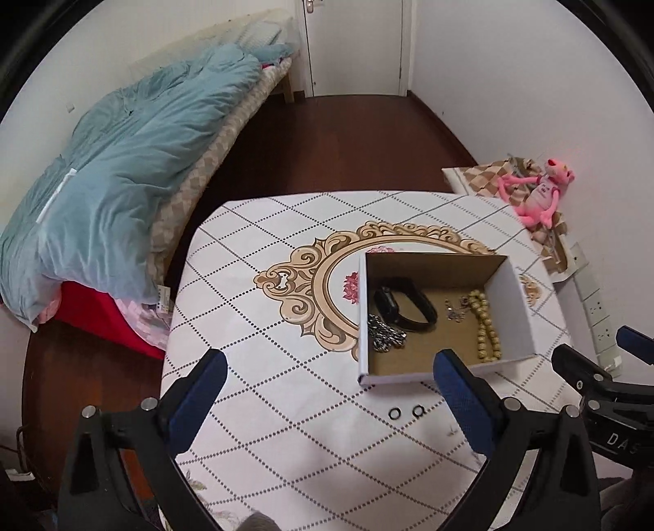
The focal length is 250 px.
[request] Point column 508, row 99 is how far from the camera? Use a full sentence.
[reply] Relative to the camera, point column 508, row 99 sits at a depth of 65 cm.
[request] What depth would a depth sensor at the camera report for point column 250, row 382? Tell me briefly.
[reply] The depth of point column 250, row 382 is 25 cm.
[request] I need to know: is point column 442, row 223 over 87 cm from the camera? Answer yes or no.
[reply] no
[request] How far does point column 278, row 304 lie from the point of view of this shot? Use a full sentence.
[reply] Looking through the camera, point column 278, row 304 is about 30 cm away.
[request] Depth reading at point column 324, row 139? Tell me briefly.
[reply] Point column 324, row 139 sits 137 cm from the camera.
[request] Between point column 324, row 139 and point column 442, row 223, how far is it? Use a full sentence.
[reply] The direct distance between point column 442, row 223 and point column 324, row 139 works out to 128 cm.
